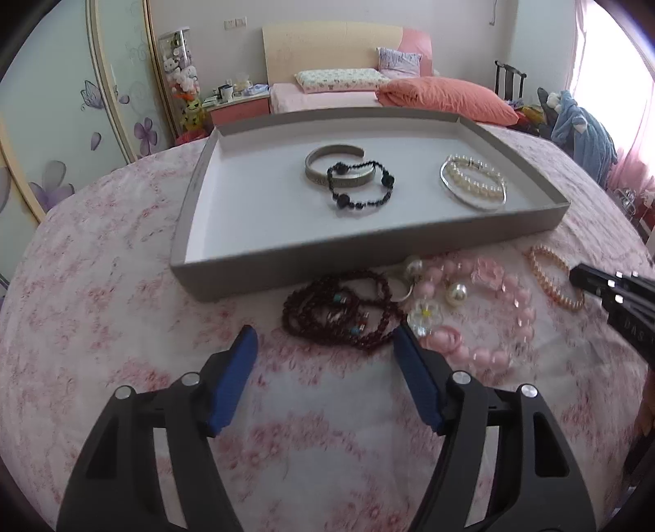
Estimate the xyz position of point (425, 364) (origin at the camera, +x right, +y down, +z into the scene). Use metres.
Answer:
(0.036, 0.035, 0.081)

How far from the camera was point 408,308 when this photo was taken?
5.17 inches

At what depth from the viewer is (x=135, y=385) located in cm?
10.0

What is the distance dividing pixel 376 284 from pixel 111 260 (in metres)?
0.217

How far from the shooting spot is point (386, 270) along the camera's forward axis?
5.77 inches

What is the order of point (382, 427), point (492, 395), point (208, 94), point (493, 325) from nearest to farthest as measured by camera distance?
point (492, 395)
point (382, 427)
point (493, 325)
point (208, 94)

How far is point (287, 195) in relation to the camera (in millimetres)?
192

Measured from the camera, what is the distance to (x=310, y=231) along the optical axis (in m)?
0.167

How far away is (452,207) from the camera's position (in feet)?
0.602

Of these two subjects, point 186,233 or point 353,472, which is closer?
point 353,472

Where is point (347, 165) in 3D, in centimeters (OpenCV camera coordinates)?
(1.8, -8.9, 20.9)

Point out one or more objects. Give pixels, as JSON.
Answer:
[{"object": "pink bracelet", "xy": [491, 319]}]

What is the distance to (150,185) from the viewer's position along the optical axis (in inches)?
8.93

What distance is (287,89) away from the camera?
144.8cm

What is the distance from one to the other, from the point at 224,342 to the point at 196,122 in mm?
2036

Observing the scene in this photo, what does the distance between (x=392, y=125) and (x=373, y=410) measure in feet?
0.983

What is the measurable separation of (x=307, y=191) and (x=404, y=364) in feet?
0.486

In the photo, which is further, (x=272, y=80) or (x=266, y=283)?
(x=272, y=80)
